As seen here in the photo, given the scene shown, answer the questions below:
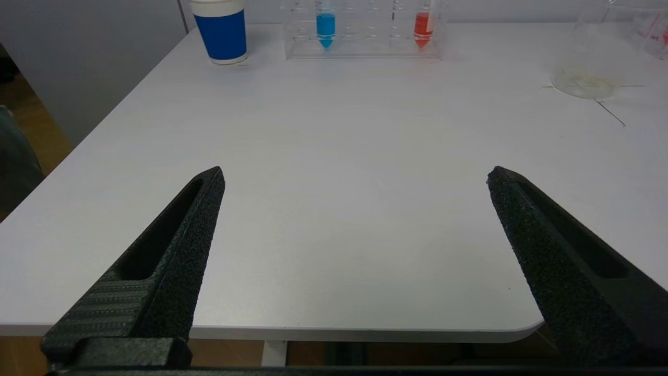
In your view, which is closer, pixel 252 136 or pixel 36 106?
pixel 252 136

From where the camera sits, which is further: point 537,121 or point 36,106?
point 36,106

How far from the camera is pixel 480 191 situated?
304 millimetres

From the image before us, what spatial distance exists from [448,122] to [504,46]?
0.912 ft

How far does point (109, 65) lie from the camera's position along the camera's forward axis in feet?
2.500

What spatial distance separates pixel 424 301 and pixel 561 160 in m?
0.225

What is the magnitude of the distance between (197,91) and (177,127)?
0.091 metres

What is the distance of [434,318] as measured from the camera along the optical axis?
0.219m

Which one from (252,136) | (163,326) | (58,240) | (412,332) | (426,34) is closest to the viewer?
(163,326)

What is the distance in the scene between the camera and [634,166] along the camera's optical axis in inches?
12.78

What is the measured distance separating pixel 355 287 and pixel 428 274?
5.4cm

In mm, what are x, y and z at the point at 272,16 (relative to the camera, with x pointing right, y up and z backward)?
(-115, 336, -666)

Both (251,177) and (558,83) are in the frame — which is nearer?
(251,177)

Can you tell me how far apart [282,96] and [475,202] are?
0.905 ft

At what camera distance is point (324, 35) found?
20.53 inches

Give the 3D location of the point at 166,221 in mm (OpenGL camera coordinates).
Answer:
(-45, -10, -92)

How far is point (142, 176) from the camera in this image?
331 millimetres

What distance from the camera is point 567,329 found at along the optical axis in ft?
0.255

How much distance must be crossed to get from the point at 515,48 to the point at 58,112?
106.2 centimetres

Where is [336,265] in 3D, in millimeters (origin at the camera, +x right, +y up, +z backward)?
(4, -59, -251)

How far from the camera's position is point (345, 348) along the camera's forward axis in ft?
0.773

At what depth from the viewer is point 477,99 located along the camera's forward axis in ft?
1.402

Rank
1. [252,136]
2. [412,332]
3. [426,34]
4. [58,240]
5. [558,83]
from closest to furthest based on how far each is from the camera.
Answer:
[412,332] → [58,240] → [252,136] → [558,83] → [426,34]
